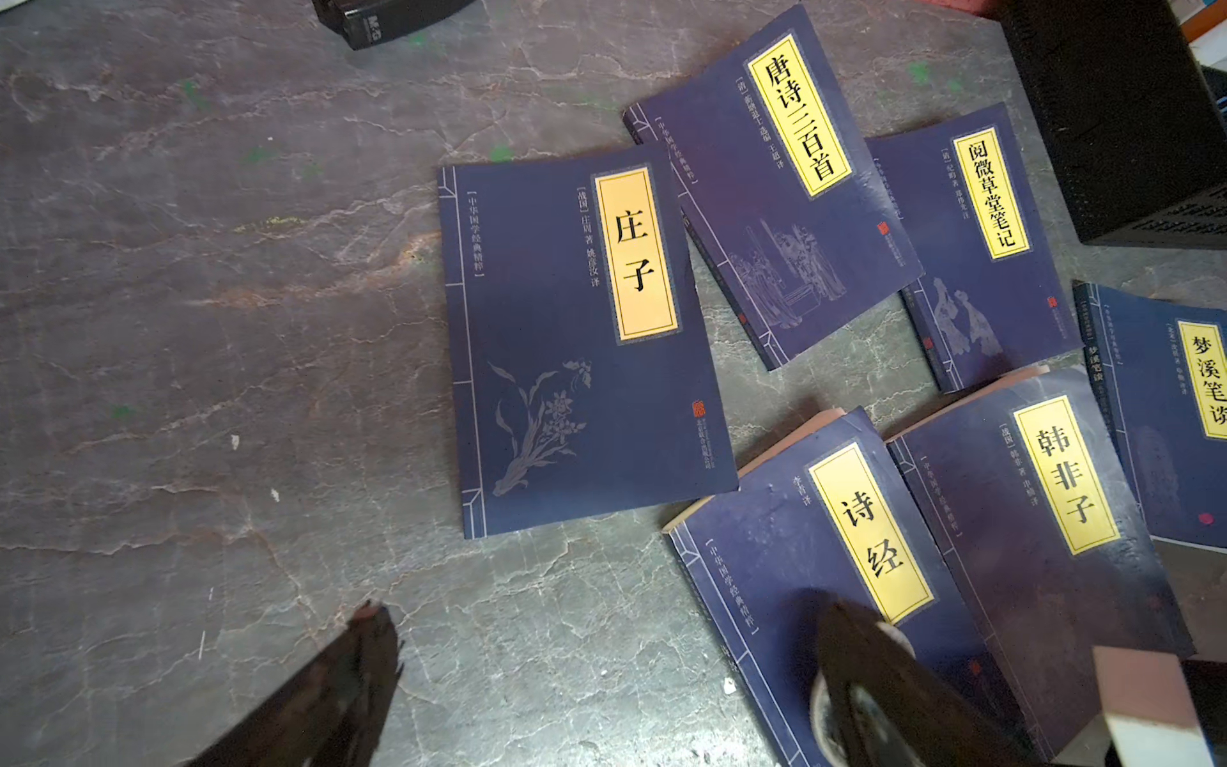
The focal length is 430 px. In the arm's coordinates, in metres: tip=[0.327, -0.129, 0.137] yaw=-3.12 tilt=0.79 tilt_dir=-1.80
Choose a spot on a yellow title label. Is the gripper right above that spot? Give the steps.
Yellow title label: pixel (777, 68)
Going straight down, the gripper lands at: (546, 565)
Gap right in the image ~ 0.135 m
Gap up in the image ~ 0.286 m
Image right, in the arm's axes = (cos(yaw), sin(yaw)) = (cos(-3.12), sin(-3.12)) = (-1.000, -0.022)
Image up, in the arm's axes = (-sin(yaw), cos(yaw)) = (0.022, -1.000)
Move = gap right * image right + gap up * image up = 0.135 * (-1.000, -0.022) + 0.286 * (0.022, -1.000) = (-0.129, -0.289) m
Goal = tip + move = (0.327, -0.129) + (-0.129, -0.289) = (0.198, -0.418) m
Length of the move = sqrt((-0.129)**2 + (-0.289)**2) = 0.316 m
Lined up (within 0.02 m)? 0.316 >= 0.02, so no
